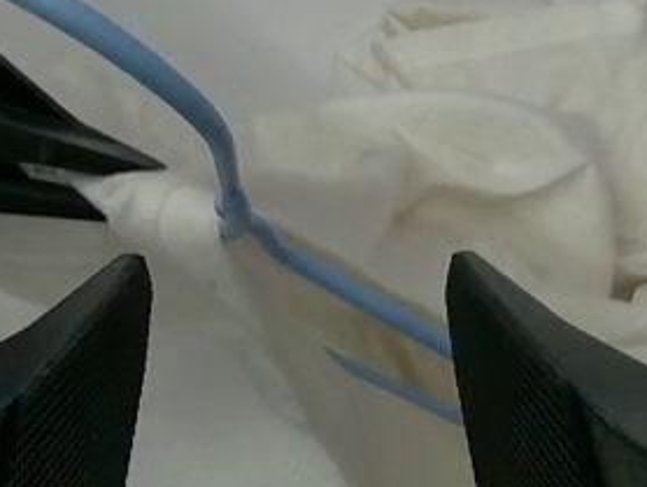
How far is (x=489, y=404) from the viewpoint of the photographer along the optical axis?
0.417 feet

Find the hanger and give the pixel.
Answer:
(129, 61)

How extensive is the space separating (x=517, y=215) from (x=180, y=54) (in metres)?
0.247

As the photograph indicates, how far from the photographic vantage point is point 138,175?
0.678ft

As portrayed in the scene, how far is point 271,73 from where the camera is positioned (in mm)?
535

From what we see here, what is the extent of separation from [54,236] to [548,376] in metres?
0.148

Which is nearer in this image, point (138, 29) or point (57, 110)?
point (57, 110)

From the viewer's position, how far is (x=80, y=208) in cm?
20.4

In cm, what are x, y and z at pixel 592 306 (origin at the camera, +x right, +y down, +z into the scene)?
(11.9, 2.7, 41.5)

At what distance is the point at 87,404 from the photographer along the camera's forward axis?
112 millimetres

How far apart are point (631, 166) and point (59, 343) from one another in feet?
1.284

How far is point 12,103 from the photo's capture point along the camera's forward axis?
0.217 meters

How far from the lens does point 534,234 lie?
0.423 meters

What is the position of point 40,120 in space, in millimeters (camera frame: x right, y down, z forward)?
(-67, -29, 213)

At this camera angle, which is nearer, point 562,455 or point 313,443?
point 562,455

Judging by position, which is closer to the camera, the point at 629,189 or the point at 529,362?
the point at 529,362

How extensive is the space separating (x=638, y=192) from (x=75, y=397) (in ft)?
1.272

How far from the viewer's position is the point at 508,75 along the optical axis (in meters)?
0.470
